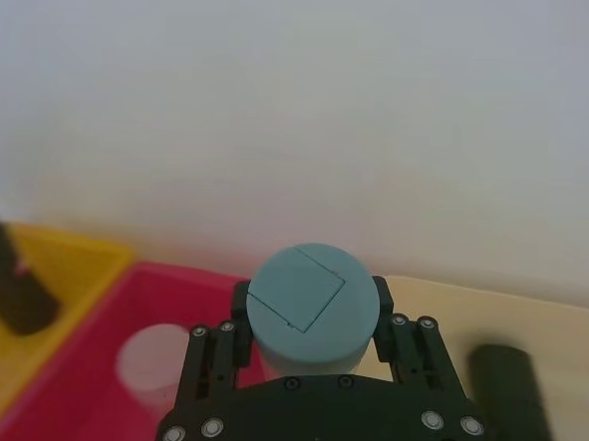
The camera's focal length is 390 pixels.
From the viewpoint of this photo, the grey-blue lid seen at (313,307) is 0.15 meters away.
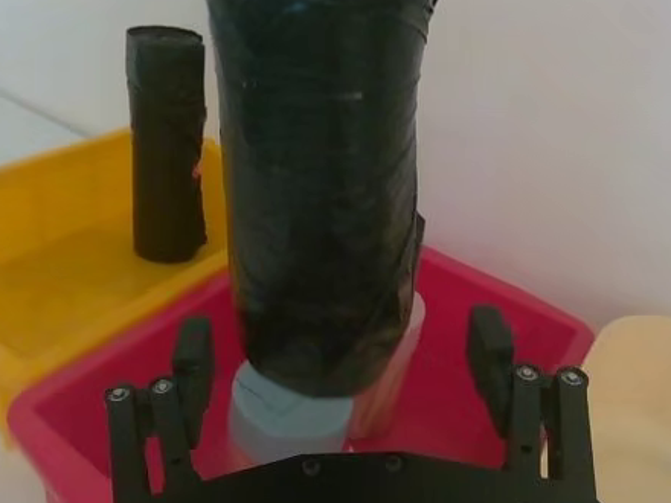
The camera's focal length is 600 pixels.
From the viewpoint of this photo, the rumpled black roll seen at (168,144) is 0.38 meters away.
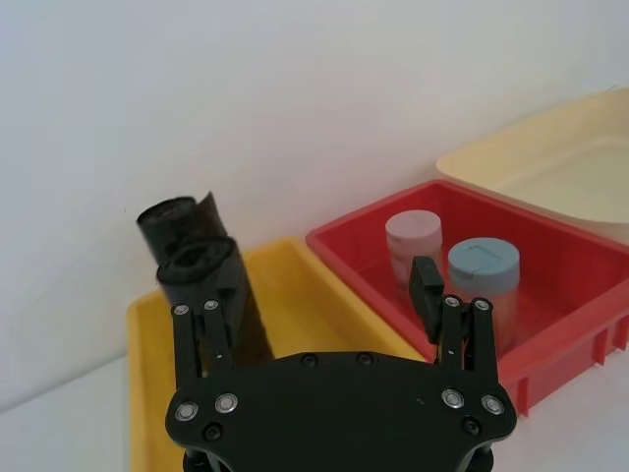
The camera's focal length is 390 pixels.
From the viewpoint of this photo, point (591,25) is 0.56 meters away.
